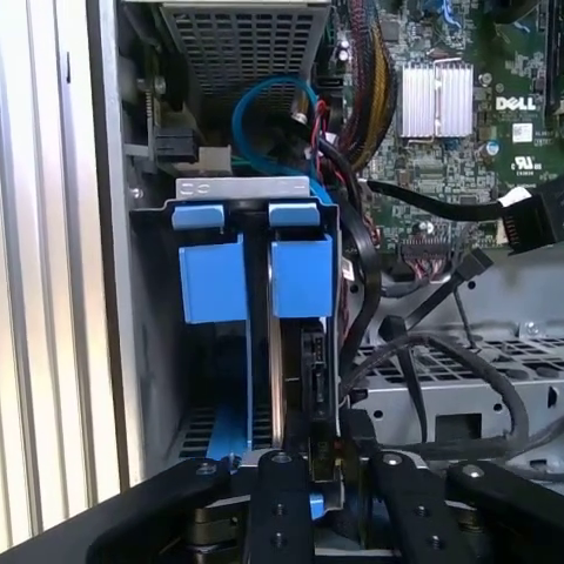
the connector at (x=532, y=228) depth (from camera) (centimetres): 12.5
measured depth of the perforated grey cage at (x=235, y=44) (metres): 0.164
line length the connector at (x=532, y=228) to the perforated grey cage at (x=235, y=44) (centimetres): 11.7
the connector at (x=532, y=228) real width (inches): 0.5
